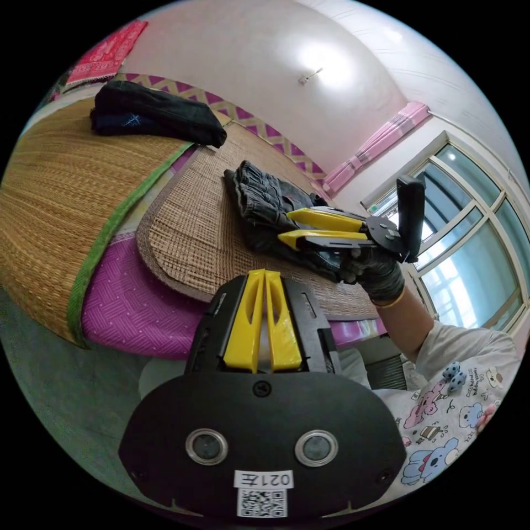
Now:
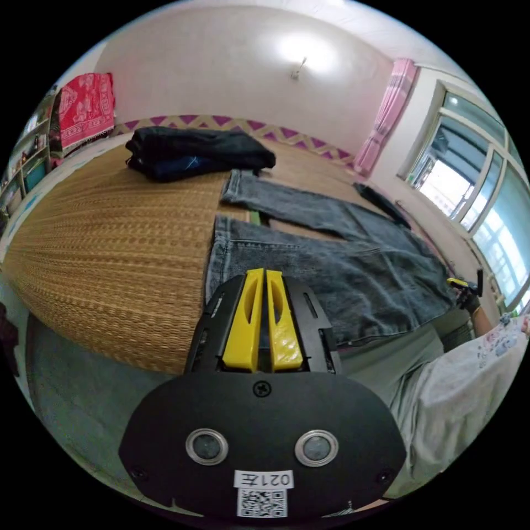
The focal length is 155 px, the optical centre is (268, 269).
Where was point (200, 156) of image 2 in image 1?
[142, 115]
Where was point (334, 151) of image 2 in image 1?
[309, 164]
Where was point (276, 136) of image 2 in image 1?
[258, 130]
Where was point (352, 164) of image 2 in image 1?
[322, 181]
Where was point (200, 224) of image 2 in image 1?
[96, 178]
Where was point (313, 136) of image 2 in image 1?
[294, 143]
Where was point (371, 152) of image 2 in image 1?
[344, 175]
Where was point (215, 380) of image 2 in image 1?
on the gripper
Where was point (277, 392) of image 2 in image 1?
on the gripper
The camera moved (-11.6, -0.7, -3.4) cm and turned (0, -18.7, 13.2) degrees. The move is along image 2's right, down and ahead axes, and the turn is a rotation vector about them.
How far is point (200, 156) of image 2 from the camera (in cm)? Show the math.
In image 1: (142, 115)
Lens distortion: too large to triangulate
Estimated depth ≈ 27.7 cm
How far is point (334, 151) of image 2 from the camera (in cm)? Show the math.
In image 1: (309, 164)
Lens distortion: too large to triangulate
Estimated depth ≈ 151.3 cm
